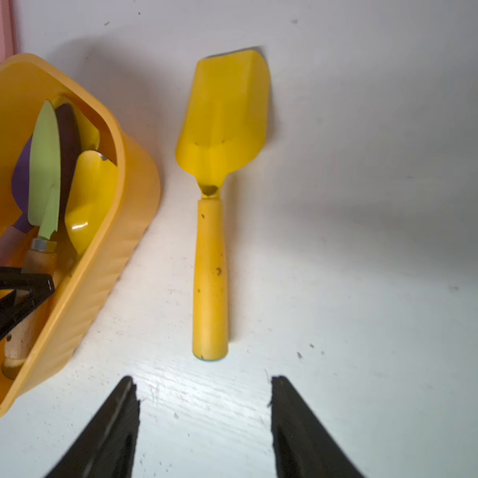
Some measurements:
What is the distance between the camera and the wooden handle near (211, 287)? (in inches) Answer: 6.8 inches
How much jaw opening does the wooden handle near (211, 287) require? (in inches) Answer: 0.8 inches
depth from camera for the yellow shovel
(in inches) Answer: 6.7 inches
